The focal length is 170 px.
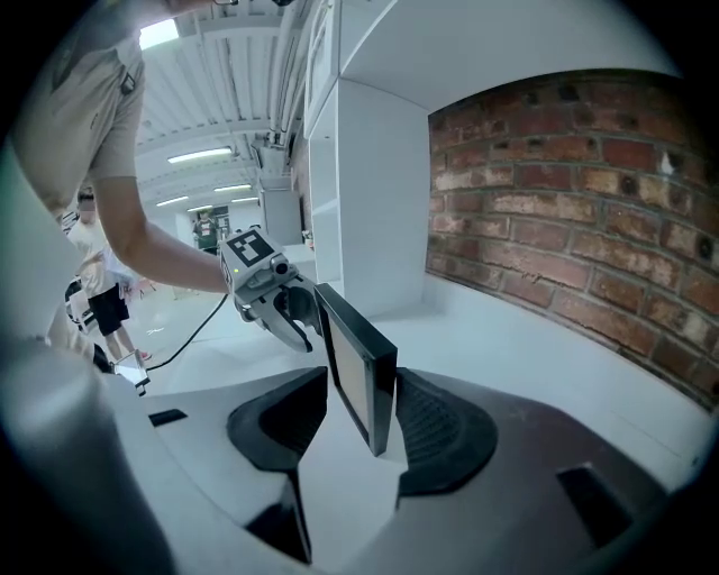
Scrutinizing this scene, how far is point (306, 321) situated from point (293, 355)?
0.238 ft

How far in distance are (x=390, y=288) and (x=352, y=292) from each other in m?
0.097

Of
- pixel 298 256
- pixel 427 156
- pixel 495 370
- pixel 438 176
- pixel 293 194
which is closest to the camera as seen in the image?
pixel 495 370

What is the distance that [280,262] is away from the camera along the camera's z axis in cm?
22.5

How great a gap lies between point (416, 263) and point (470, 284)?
16.0 cm

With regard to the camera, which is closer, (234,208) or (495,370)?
(495,370)

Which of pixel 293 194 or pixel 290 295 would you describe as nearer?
pixel 290 295

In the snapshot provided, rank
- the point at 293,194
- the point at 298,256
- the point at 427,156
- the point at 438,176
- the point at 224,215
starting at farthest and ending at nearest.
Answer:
1. the point at 224,215
2. the point at 293,194
3. the point at 298,256
4. the point at 438,176
5. the point at 427,156

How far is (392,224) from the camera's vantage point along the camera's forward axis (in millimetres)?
343

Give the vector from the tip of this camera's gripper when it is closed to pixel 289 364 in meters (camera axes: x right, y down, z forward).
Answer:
(-0.113, 0.077, 0.152)

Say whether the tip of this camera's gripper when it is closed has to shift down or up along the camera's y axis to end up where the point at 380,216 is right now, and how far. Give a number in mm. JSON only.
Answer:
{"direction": "up", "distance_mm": 195}

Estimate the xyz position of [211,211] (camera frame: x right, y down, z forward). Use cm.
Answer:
(-383.3, -194.0, 332.2)

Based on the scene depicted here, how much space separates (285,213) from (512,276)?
271.2 cm

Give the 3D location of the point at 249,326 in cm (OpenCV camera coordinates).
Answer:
(-26.0, 9.1, 35.2)

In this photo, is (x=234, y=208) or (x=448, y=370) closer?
(x=448, y=370)

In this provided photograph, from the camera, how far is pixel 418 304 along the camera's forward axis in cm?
44.1

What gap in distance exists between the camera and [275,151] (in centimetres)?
276.4

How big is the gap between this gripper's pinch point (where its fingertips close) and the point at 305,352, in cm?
11.8

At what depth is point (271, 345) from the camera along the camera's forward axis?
0.299 metres

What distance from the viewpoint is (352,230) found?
0.309 m

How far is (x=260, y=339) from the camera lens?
1.021 ft

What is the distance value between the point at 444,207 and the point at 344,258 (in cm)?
33.5

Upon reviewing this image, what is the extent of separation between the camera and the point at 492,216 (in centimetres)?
31.6

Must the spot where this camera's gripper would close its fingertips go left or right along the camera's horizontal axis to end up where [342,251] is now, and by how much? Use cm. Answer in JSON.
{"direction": "left", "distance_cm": 2.9}

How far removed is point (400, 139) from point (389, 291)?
13.33 inches

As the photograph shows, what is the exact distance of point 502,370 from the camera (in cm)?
22.1

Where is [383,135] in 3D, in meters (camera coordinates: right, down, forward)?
(0.045, -0.302, 0.270)
